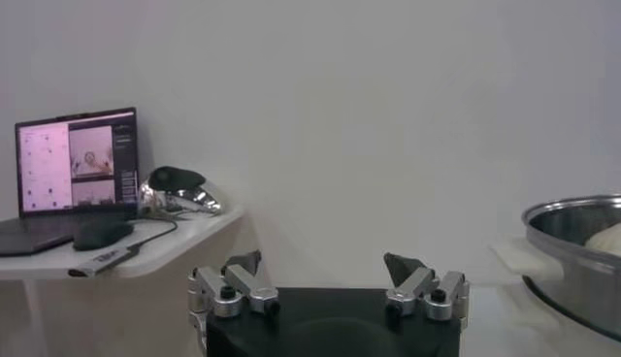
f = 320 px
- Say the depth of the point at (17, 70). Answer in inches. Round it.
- 33 in
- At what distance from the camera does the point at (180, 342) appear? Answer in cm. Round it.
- 84 cm
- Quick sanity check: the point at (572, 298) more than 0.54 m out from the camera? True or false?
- False
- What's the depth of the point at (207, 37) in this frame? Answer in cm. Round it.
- 73 cm
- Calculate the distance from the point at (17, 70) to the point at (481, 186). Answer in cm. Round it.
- 119 cm
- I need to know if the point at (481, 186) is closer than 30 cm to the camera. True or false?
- False
